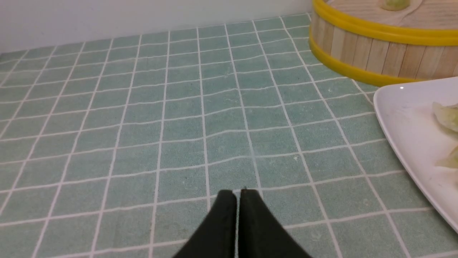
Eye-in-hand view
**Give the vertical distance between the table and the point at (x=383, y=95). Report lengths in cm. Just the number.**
2.1

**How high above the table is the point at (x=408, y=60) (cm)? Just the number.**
4.7

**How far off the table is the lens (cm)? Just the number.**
23.8

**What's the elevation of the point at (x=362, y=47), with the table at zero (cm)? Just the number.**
4.9

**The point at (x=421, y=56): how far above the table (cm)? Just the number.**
5.4

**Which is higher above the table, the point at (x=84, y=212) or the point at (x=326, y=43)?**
point at (x=326, y=43)

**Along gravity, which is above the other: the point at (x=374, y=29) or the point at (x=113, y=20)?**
point at (x=374, y=29)

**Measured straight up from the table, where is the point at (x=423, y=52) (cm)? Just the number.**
5.9

